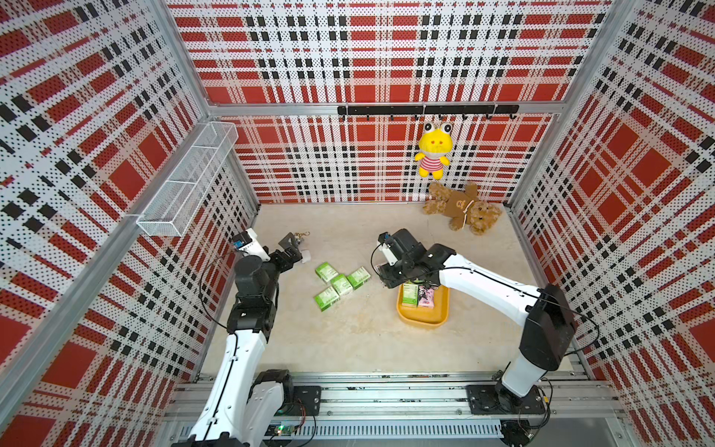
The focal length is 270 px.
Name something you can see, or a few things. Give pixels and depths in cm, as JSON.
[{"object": "aluminium base rail", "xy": [360, 408], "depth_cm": 74.3}, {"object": "yellow frog plush toy", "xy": [432, 159], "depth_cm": 100.3}, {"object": "brown teddy bear", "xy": [464, 209], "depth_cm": 111.3}, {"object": "white wire mesh basket", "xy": [172, 209], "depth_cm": 70.4}]
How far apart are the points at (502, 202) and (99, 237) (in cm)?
136.4
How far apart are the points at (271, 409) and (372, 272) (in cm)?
52.9
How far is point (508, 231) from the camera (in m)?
1.14
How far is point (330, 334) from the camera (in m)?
0.88
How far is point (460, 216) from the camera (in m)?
1.12
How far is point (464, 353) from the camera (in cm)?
83.6
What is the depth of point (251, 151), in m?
1.07
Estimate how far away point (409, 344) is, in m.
0.85
